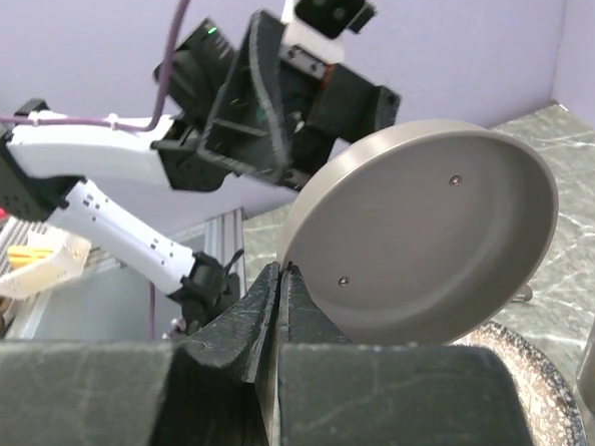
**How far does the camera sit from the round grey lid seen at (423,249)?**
Around 173 mm.

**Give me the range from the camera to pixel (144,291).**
About 822 mm.

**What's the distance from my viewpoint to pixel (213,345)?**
Maybe 76 mm.

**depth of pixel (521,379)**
471 mm.

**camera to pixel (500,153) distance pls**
It's roughly 143 mm from the lens.

